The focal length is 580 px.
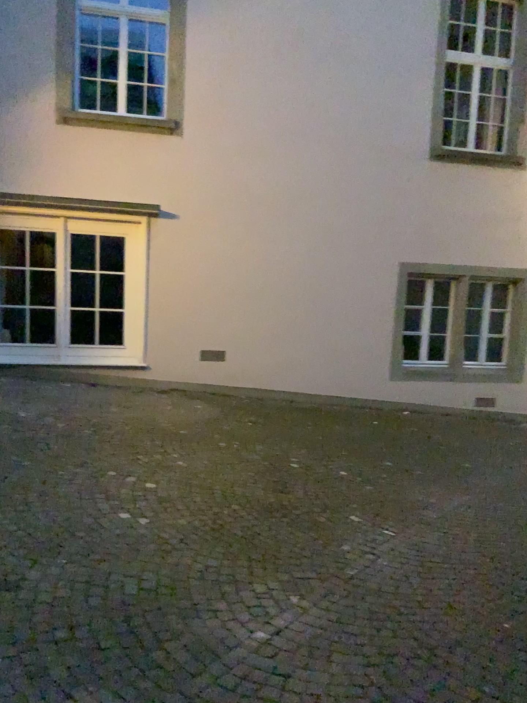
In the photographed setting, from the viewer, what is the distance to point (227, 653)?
241 cm

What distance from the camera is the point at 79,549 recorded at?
3.07 meters

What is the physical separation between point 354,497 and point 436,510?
61cm

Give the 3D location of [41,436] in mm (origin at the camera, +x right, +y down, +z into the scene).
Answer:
(-1777, 745, 4684)

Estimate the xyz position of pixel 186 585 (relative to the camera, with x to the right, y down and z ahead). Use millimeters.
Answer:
(-374, 1190, 2881)

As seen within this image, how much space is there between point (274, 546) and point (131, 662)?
1302mm

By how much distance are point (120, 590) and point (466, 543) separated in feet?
7.21

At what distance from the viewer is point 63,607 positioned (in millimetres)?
2568

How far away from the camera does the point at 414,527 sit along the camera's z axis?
3969mm

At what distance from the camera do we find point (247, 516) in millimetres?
3824

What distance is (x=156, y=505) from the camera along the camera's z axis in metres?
3.75

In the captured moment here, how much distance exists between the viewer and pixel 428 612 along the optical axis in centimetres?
282

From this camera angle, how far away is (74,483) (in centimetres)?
390

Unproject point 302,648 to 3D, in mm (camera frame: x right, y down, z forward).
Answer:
(169, 1297, 2488)

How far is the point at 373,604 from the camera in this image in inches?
114
